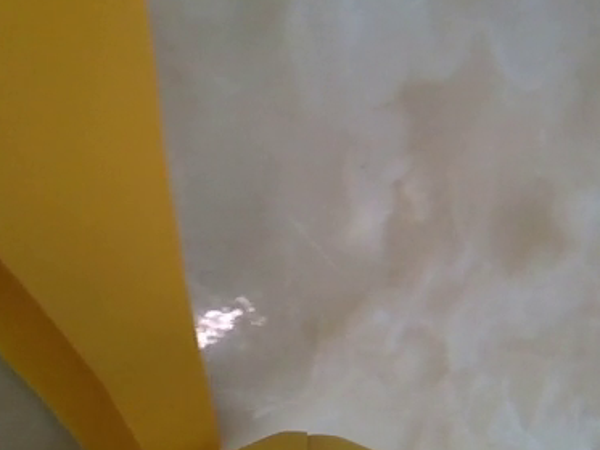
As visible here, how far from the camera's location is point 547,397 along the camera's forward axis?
16.2cm

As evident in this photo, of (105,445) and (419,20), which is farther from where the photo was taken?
(419,20)

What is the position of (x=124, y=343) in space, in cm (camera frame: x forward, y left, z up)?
(8.5, 2.4, -1.6)

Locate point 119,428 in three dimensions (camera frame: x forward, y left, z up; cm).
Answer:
(8.8, 2.5, -2.9)

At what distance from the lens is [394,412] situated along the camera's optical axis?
12.7 centimetres

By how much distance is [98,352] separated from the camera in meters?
0.084

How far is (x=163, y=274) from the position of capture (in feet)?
0.287

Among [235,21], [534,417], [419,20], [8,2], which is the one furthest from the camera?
[534,417]

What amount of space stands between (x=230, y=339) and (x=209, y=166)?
2.8cm

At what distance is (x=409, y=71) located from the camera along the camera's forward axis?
0.387ft

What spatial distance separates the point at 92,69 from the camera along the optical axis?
7.9 centimetres

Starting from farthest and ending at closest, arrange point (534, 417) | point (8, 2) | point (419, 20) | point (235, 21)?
1. point (534, 417)
2. point (419, 20)
3. point (235, 21)
4. point (8, 2)

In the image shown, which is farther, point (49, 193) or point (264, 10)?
point (264, 10)

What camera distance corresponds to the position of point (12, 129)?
74 mm

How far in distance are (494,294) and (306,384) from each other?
54 mm

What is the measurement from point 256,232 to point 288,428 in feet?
0.118

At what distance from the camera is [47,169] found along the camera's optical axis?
7.7cm

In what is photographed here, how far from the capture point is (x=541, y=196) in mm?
149

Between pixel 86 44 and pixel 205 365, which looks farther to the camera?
pixel 205 365

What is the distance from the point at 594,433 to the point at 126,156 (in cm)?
16.1

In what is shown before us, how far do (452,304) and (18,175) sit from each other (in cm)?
9.1

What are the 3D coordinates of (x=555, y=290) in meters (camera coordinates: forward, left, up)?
(0.158, -0.064, -0.016)
